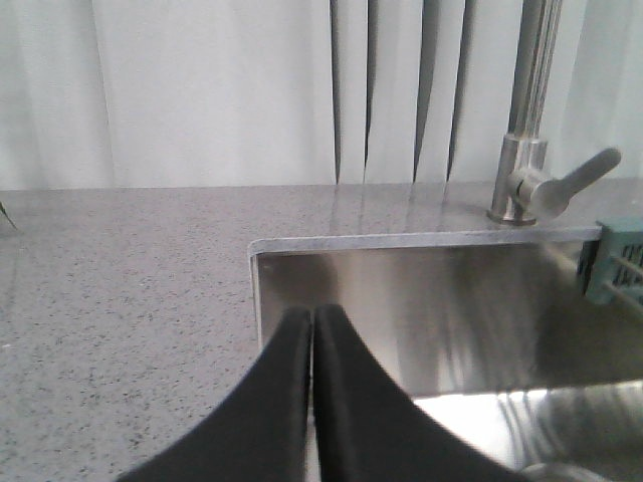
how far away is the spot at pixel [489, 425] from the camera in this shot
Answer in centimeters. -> 54.0
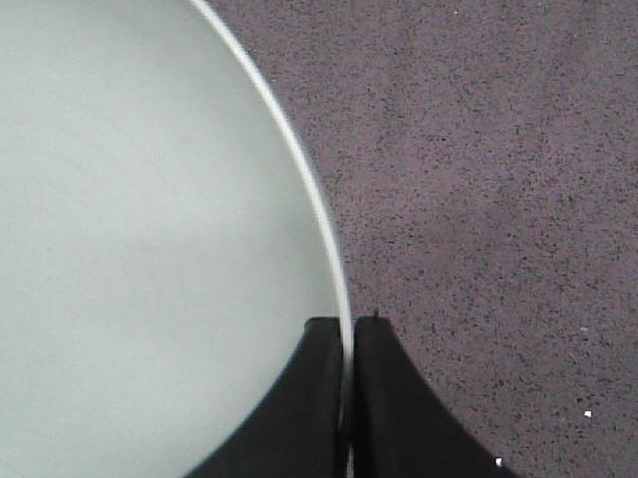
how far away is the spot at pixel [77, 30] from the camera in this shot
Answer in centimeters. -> 14.8
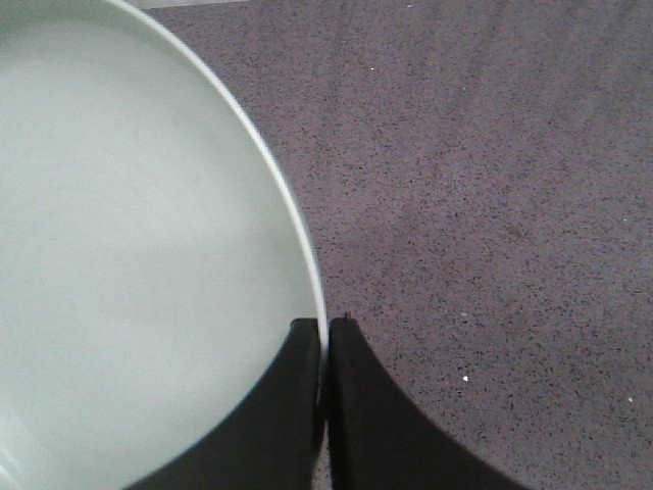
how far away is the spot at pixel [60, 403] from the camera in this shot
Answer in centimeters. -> 16.0
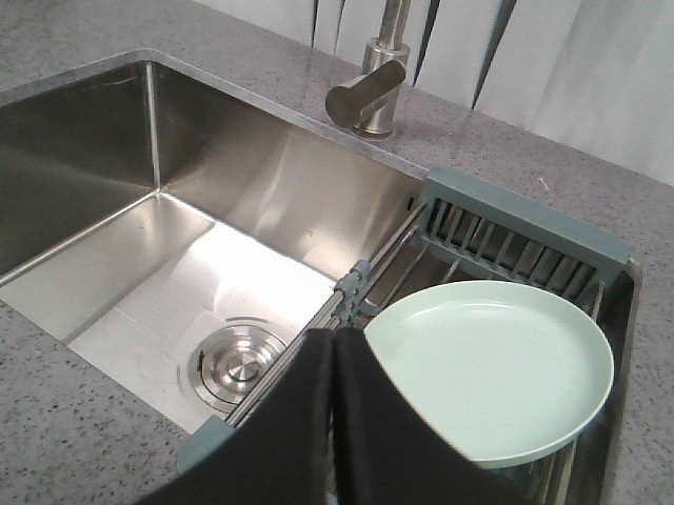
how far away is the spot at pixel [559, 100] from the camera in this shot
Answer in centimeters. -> 59.7
